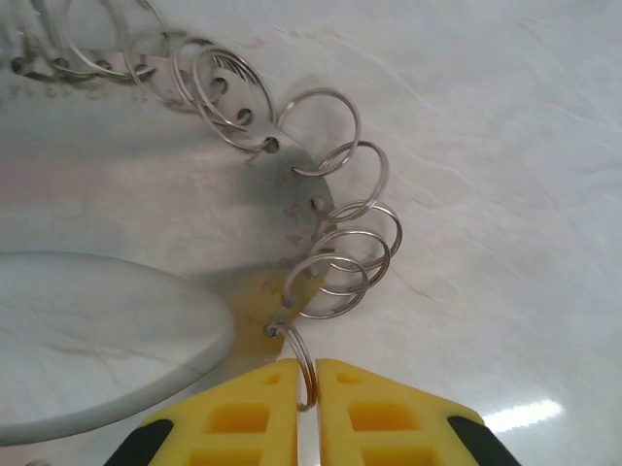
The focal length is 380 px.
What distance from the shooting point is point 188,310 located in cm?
10.5

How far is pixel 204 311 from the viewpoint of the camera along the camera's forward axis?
106 millimetres

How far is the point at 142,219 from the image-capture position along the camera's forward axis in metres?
0.102

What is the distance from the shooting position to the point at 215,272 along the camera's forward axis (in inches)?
4.11

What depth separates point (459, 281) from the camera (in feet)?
0.367

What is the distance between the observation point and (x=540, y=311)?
0.116m

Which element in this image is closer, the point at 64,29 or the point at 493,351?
the point at 64,29

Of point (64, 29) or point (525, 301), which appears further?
point (525, 301)

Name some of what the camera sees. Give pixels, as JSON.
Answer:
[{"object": "keyring", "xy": [335, 257]}]

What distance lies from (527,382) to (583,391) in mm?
20

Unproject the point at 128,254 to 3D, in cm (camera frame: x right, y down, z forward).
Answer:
(-4.8, 0.6, 10.2)

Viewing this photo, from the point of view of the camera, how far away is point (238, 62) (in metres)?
0.099

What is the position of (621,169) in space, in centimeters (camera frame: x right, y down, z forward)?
(9.4, -1.9, 11.3)

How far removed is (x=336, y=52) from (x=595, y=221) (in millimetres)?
92

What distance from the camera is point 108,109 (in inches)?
3.83

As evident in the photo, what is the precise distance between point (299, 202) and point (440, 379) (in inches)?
2.70

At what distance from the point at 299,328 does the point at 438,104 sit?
0.074 m
